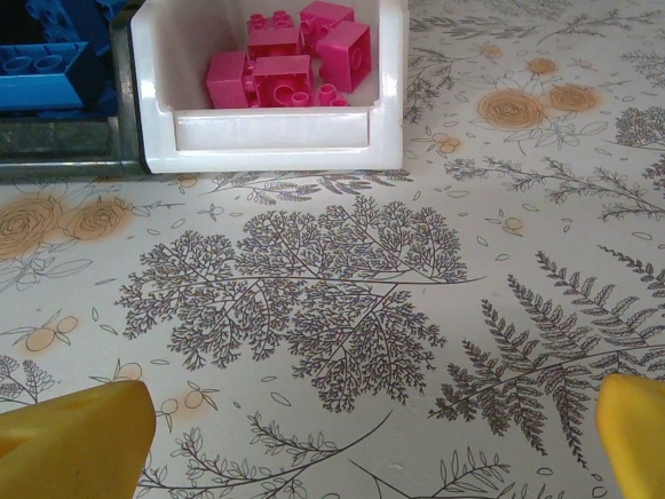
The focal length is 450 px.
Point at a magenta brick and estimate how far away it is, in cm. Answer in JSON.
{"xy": [345, 50], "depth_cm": 26.2}
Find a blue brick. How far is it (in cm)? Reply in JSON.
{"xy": [41, 76], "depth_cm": 21.2}
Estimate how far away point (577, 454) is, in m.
0.15
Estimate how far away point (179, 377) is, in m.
0.17
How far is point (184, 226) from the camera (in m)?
0.23
